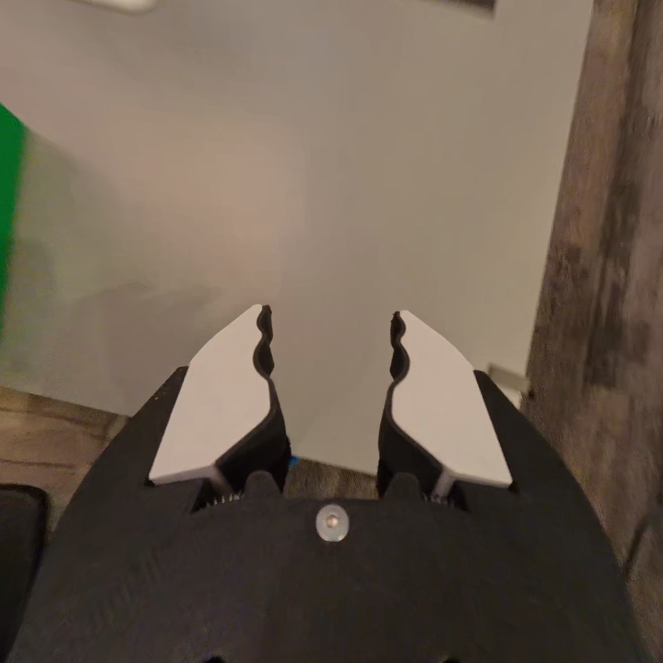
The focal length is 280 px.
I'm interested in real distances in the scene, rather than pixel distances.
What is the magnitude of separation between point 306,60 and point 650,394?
4.812ft

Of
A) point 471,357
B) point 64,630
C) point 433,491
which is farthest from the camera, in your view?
point 471,357

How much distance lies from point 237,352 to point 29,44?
51.6 centimetres

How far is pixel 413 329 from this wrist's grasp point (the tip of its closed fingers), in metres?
0.048

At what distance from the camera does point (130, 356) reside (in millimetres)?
292

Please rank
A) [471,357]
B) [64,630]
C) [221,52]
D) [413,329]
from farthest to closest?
[221,52] → [471,357] → [413,329] → [64,630]

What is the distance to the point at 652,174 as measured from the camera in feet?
3.518

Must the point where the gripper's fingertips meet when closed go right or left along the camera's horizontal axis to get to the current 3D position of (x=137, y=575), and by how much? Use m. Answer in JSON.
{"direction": "left", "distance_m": 0.031}

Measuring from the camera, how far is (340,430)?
0.293 m

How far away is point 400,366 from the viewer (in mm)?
96

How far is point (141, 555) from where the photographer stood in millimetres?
45

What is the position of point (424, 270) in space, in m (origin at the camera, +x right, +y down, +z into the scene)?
(0.104, -0.068, 0.310)

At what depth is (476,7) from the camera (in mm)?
340

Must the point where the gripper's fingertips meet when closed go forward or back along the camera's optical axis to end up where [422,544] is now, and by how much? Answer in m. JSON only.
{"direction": "back", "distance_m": 0.097}

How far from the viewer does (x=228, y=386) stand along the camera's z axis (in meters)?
0.082

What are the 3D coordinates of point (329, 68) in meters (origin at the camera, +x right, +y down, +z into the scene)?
(-0.002, -0.312, 0.329)

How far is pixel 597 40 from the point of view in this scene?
1.113 m

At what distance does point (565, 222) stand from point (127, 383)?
1.409 meters

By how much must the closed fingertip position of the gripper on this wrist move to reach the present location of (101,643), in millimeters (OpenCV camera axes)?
(-31, 51, -107)

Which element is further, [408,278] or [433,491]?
[408,278]

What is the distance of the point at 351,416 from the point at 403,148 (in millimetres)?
310

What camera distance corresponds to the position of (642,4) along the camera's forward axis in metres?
1.131

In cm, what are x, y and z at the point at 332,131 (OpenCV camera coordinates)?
(0.1, -23.2, 32.3)

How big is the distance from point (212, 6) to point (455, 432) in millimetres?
520

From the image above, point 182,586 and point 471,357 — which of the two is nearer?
point 182,586

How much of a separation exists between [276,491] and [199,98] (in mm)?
426
